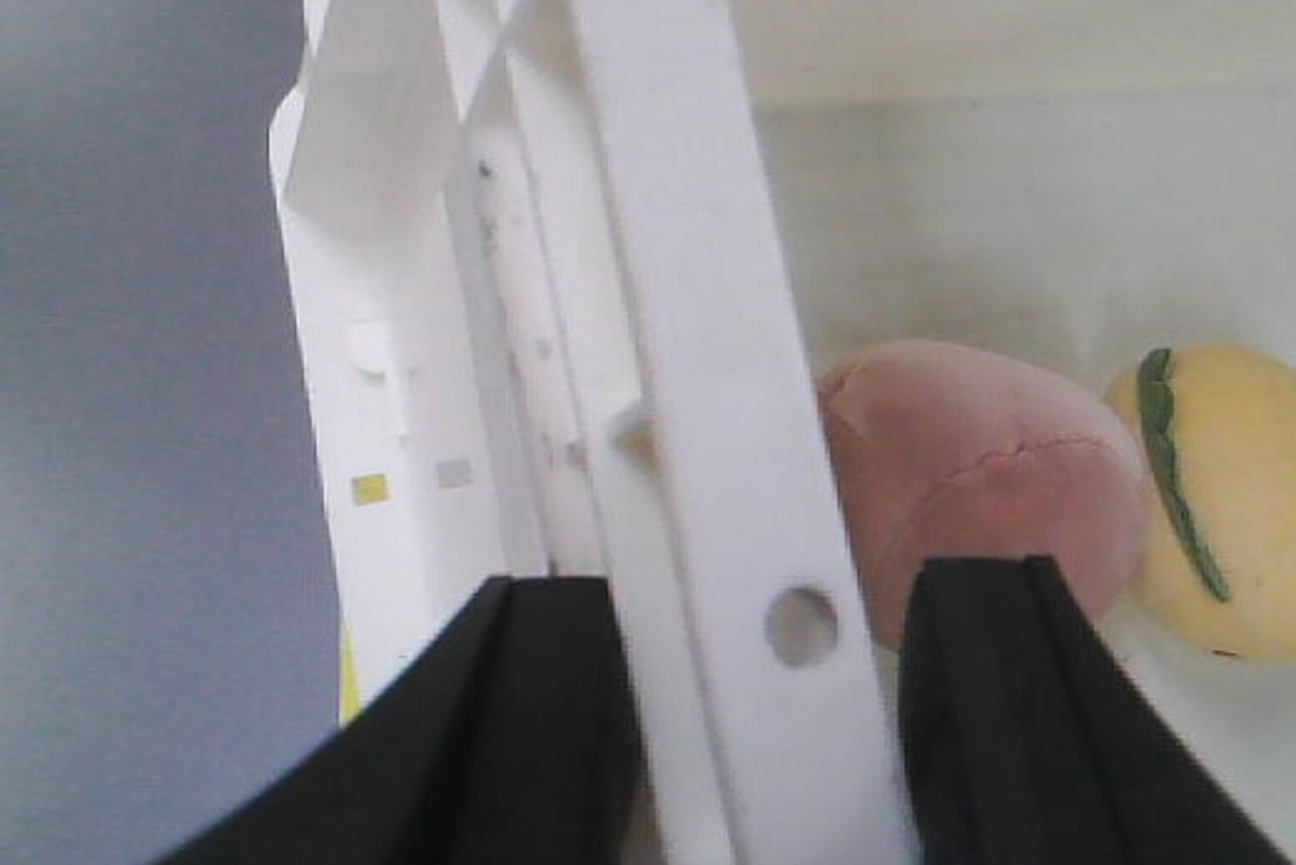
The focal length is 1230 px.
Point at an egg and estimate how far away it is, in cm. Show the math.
Location: (1277, 539)
Edges: (1241, 348), (1285, 661)
Span in pixels = sqrt((1285 - 1241)^2 + (661 - 348)^2) = 316 px
Physical span: about 8.3 cm
Depth = focal length * physical span / span in pixels = 1230 * 8.3 / 316 = 32.3 cm
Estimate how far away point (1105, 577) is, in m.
0.28
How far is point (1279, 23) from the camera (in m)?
0.39
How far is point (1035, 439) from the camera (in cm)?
27.6
